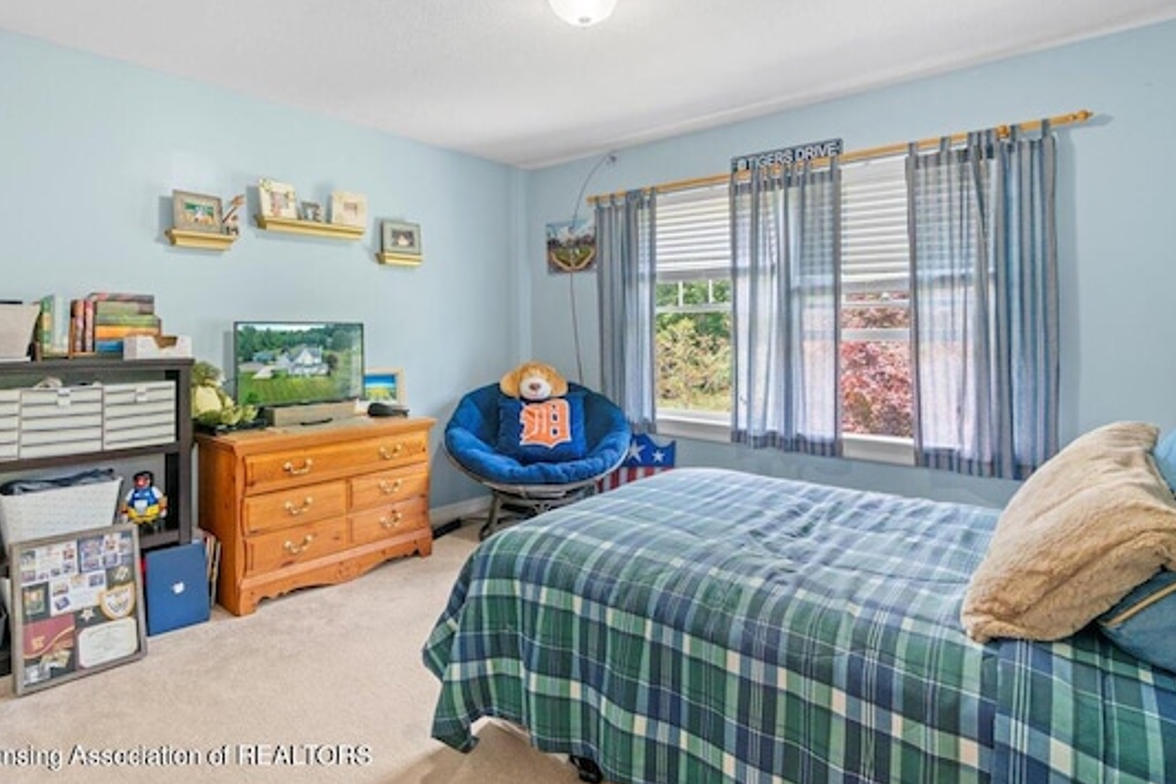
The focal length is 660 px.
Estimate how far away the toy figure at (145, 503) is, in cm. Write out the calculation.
Endpoints: (144, 470), (144, 528)
Physical size ≈ 24.5 cm
Apparent size = 528 − 470 = 58 px
Distance from the camera = focal length × physical size / apparent size = 660 × 24.5 / 58 = 278.8 cm
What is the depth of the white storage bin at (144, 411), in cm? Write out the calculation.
Endpoints: (103, 415), (177, 415)
Physical size ≈ 30.5 cm
Apparent size = 177 − 103 = 74 px
Distance from the camera = focal length × physical size / apparent size = 660 × 30.5 / 74 = 272.0 cm
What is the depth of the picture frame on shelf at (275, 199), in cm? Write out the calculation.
Endpoints: (277, 180), (277, 220)
Physical size ≈ 20.8 cm
Apparent size = 220 − 180 = 40 px
Distance from the camera = focal length × physical size / apparent size = 660 × 20.8 / 40 = 343.2 cm
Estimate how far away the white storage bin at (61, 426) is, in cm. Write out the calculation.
Endpoints: (19, 422), (102, 422)
Physical size ≈ 32.0 cm
Apparent size = 102 − 19 = 83 px
Distance from the camera = focal length × physical size / apparent size = 660 × 32.0 / 83 = 254.5 cm
